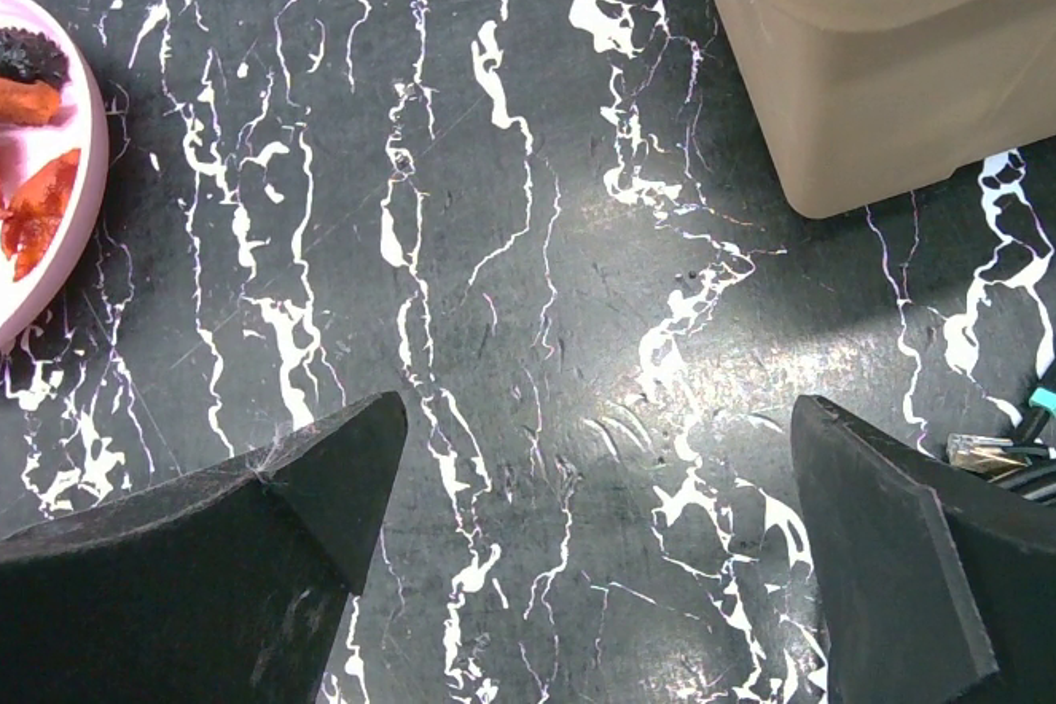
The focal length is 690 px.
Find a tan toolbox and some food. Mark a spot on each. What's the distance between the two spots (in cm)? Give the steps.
Tan toolbox: pixel (932, 51), depth ≈ 14.8 cm
Food: pixel (42, 195), depth ≈ 30.3 cm
Gap across the image ≈ 32.6 cm
Depth gap = 30.3 − 14.8 = 15.5 cm
Straight-line distance = √(gap across the image² + depth gap²) = √(32.6² + 15.5²) = 36.1 cm
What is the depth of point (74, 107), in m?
0.325
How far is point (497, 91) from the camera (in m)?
0.295
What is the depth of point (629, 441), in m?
0.255
